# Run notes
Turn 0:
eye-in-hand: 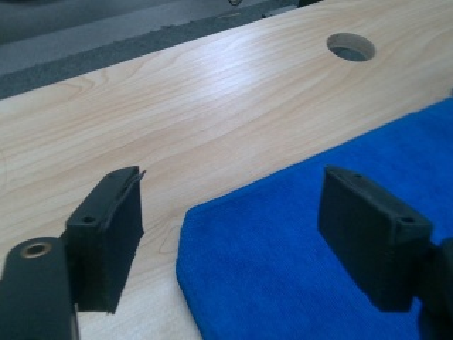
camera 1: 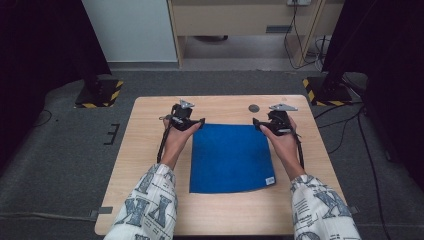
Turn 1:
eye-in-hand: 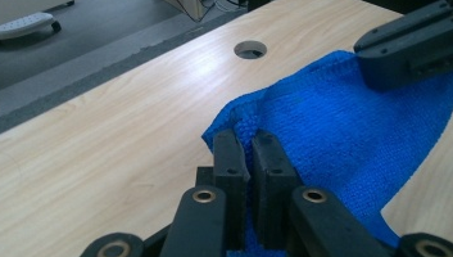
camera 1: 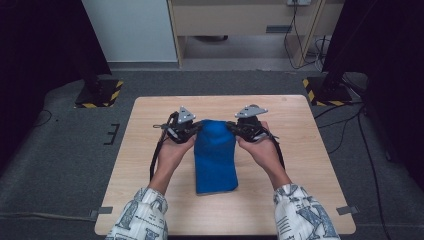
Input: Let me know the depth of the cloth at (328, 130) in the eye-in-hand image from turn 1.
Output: It's roughly 11.4 cm from the lens.
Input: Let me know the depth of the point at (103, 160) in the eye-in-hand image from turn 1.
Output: It's roughly 29.8 cm from the lens.
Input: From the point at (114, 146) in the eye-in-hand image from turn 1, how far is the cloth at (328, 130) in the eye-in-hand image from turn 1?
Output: Around 25.9 cm.
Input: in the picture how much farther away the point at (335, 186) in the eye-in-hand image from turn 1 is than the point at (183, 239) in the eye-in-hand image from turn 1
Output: by 6.3 cm
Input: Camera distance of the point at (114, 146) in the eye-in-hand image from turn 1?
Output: It's about 31.1 cm away.
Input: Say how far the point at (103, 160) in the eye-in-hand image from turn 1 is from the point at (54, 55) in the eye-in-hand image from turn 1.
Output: Just about 145.8 cm.
